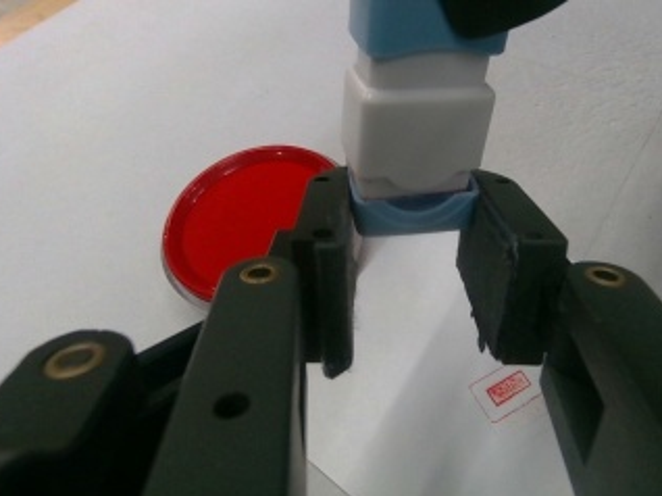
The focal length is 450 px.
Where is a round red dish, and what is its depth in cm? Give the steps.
Pixel: (238, 203)
Endpoints: (171, 275), (297, 149)
Size in pixels = sqrt((297 - 171)**2 + (275 - 149)**2) = 178 px
Real size ~ 7.3 cm
Distance = focal length * real size / size in pixels = 450 * 7.3 / 178 = 18.5 cm
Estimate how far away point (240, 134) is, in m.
0.229
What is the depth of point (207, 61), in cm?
26.8
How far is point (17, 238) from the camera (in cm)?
20.8
